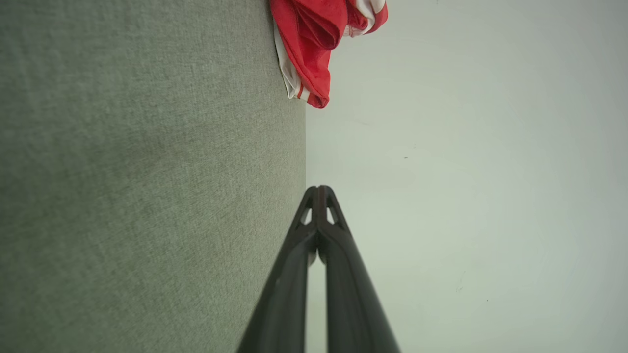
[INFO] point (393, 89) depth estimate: 46 centimeters
